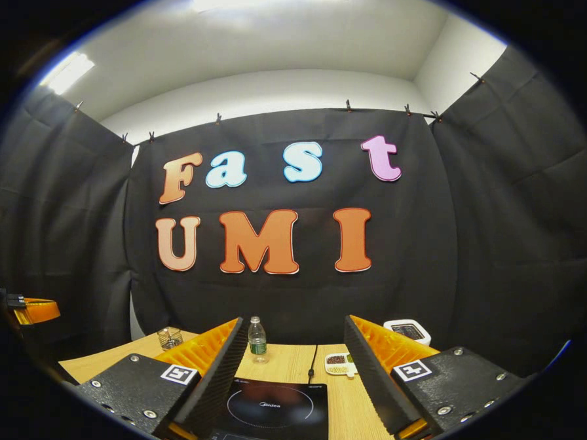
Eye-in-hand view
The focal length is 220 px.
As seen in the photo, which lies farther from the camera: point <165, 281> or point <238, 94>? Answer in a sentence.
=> My answer is point <238, 94>.
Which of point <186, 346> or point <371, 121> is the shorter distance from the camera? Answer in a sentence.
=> The closer one is point <186, 346>.
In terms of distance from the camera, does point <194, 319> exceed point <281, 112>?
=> No.
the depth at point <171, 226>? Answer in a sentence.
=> Point <171, 226> sits about 93.6 centimeters away.
